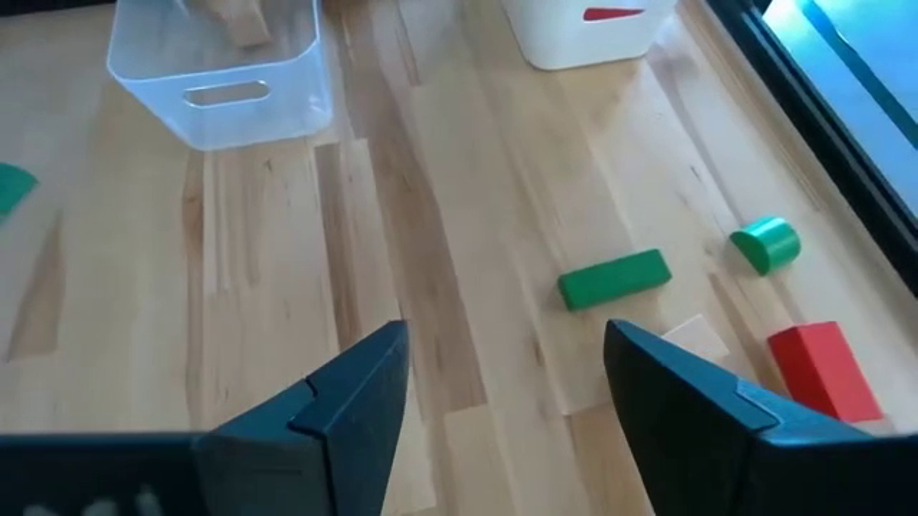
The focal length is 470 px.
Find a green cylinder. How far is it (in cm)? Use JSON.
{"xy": [766, 241], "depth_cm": 33.1}
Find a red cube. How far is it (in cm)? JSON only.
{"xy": [821, 371], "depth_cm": 28.2}
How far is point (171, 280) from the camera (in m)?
0.329
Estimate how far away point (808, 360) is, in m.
0.288
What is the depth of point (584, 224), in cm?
35.7
